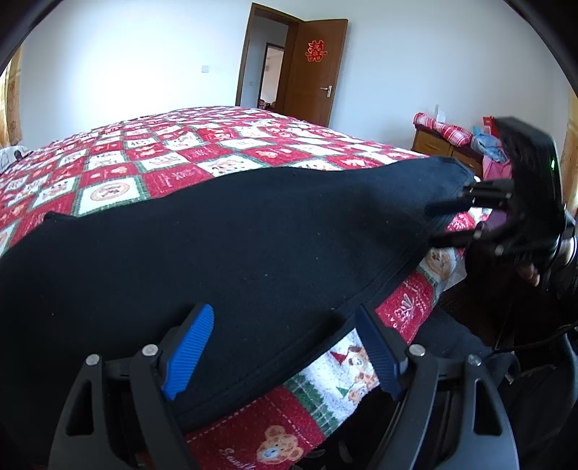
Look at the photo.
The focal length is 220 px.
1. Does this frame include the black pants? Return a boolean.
true
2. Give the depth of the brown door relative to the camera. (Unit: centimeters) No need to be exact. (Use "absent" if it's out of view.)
206
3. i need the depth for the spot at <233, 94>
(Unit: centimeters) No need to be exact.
214
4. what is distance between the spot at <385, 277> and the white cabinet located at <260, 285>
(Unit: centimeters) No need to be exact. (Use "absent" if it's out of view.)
absent
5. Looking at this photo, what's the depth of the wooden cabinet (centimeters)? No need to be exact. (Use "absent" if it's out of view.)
122
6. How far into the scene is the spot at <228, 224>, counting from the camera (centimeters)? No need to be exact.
15
